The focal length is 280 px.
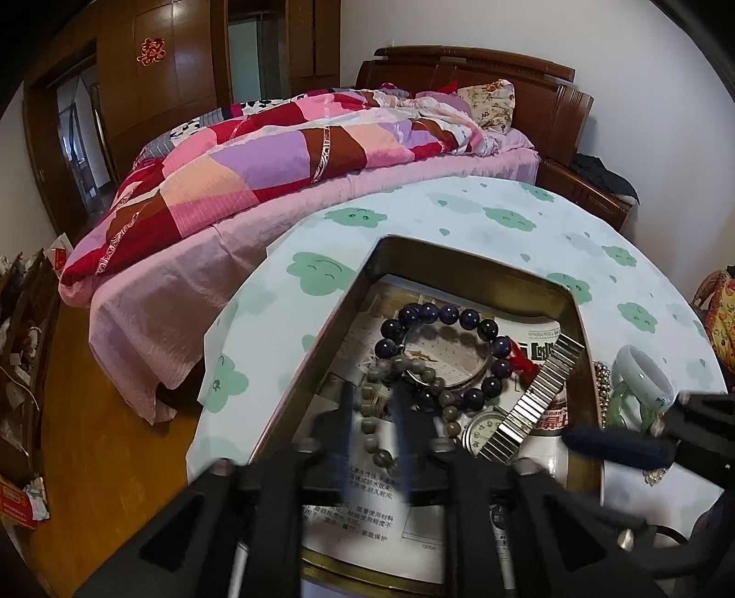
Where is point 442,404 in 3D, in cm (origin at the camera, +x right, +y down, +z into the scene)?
(3.9, 4.7, 14.4)

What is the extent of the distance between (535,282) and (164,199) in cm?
75.1

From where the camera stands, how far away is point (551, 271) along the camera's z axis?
25.1 cm

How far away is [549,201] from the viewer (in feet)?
1.145

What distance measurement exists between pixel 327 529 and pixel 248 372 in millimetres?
105

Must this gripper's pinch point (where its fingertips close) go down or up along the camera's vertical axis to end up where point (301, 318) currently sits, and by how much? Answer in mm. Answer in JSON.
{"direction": "up", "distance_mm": 34}

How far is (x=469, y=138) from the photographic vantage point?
946 millimetres

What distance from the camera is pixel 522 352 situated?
0.566 feet

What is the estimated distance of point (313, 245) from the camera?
0.820ft

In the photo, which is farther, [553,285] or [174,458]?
[174,458]

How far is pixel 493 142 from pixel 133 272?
1.406 metres

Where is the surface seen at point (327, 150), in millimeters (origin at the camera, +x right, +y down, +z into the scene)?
(-120, -464, 686)

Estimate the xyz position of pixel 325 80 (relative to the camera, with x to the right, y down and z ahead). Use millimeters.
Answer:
(-515, -2721, 2374)

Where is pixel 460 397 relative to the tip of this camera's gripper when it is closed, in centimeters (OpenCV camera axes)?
(5.1, 1.0, 1.9)

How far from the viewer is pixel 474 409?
0.147 m

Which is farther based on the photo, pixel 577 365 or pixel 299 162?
pixel 299 162

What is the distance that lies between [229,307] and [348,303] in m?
0.129

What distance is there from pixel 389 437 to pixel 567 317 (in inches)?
5.94

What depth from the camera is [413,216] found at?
0.296 meters

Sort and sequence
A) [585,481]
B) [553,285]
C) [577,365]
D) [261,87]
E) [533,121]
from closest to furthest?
[585,481], [577,365], [553,285], [533,121], [261,87]

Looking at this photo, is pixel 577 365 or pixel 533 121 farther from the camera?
pixel 533 121

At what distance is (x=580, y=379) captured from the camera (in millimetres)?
132

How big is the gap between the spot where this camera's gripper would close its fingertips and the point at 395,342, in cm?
4.9

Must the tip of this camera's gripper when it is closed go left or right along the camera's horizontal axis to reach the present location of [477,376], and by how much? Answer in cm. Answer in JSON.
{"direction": "right", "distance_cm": 6.5}

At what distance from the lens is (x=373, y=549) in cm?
9.7

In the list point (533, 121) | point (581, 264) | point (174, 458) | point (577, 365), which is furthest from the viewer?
point (533, 121)

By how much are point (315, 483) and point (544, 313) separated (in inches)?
8.03
